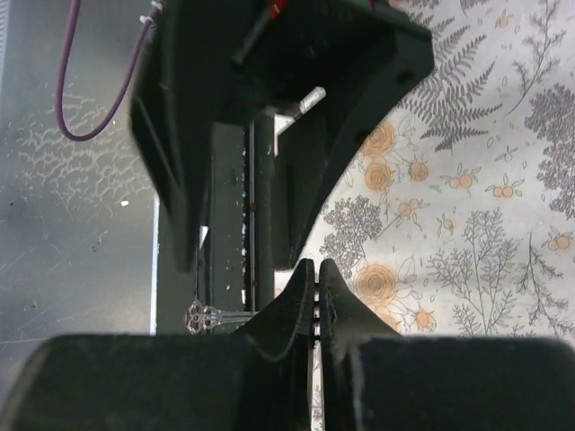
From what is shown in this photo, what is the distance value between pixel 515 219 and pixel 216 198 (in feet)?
1.03

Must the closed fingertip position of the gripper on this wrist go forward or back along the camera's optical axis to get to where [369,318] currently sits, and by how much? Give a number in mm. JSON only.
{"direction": "back", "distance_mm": 61}

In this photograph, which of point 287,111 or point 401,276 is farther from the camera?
point 401,276

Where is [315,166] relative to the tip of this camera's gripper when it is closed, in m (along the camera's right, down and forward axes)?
(0.001, -0.042, 0.026)

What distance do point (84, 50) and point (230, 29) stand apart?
23.35 inches

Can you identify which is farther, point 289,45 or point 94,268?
point 94,268

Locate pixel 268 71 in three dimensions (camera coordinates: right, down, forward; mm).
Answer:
(-8, -59, 161)

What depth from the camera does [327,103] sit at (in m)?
0.17

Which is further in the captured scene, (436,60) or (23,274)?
(23,274)

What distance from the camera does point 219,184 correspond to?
18.23 inches

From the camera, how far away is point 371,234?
37.6 cm

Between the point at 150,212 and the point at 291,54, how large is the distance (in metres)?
0.39

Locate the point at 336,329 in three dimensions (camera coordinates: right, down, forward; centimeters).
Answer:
(1.0, 2.4, 8.1)

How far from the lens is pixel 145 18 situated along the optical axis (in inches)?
21.59

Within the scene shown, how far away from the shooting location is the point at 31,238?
59.0 centimetres

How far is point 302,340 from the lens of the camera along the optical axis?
0.07 meters

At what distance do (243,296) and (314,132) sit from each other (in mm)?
285

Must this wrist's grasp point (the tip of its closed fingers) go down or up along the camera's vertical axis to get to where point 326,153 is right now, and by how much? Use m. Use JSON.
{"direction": "up", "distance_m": 0.047}

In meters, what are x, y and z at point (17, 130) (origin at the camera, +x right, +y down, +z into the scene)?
(-0.424, -0.134, 0.646)

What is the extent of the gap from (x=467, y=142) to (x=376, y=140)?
3.41 inches

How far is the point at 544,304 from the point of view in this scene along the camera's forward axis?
304 mm

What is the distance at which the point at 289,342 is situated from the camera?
72 millimetres

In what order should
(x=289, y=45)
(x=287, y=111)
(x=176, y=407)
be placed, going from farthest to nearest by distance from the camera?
(x=287, y=111) → (x=289, y=45) → (x=176, y=407)

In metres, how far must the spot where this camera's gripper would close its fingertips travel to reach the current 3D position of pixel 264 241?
0.28

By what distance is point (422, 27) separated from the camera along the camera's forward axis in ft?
0.46

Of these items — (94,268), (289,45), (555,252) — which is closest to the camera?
(289,45)

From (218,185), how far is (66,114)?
0.991 feet
